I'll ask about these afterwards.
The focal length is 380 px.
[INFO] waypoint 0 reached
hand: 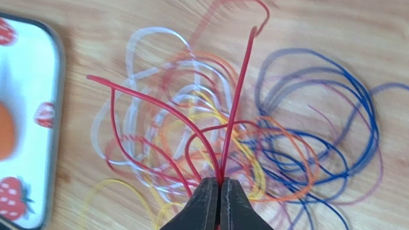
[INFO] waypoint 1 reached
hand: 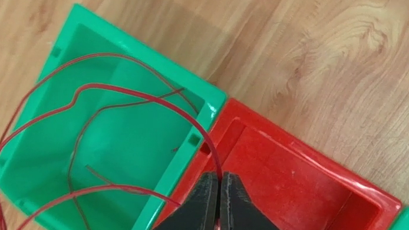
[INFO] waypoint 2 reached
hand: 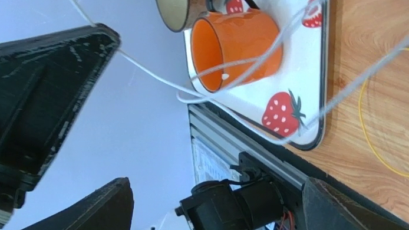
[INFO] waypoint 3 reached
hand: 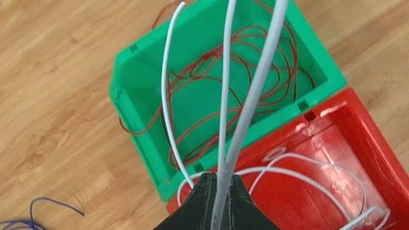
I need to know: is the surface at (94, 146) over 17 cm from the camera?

Yes

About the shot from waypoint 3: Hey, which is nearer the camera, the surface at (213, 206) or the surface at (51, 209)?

The surface at (213, 206)

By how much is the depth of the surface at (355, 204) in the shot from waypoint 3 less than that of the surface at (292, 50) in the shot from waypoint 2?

12.9 cm

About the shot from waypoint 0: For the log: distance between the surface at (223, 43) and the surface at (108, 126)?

Approximately 16.4 cm

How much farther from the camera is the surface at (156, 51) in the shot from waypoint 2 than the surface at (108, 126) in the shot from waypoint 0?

30.8 cm

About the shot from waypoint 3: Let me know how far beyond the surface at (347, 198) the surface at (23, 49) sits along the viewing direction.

Approximately 12.3 cm

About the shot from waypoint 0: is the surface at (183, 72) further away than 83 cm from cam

No

